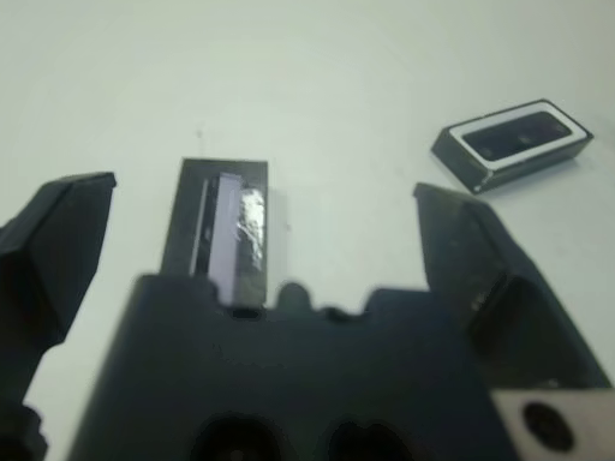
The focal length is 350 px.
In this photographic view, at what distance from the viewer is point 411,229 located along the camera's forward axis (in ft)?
0.760

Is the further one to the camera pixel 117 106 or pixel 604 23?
pixel 604 23

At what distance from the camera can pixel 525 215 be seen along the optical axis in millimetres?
250

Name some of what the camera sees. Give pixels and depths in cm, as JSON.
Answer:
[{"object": "lid", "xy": [226, 232], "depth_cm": 18.4}]

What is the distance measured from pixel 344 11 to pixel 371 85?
133 mm

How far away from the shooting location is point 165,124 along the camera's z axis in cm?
25.6

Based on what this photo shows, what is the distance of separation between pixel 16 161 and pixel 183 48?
17.6cm

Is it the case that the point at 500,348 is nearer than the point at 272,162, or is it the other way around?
the point at 500,348

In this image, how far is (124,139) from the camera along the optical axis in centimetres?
24.3

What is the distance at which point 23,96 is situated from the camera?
0.254 meters

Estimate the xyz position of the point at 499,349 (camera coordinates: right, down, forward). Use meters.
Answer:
(0.039, 0.024, 0.078)

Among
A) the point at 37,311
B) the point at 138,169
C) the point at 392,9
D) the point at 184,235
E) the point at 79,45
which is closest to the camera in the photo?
the point at 37,311

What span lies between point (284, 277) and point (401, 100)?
19.9cm

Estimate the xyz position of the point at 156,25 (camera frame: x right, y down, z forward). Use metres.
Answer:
(-0.149, -0.204, 0.330)

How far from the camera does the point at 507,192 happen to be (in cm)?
26.1

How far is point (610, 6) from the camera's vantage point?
491 mm

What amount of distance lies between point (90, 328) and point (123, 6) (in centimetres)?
34.5

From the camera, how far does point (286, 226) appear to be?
0.220 metres
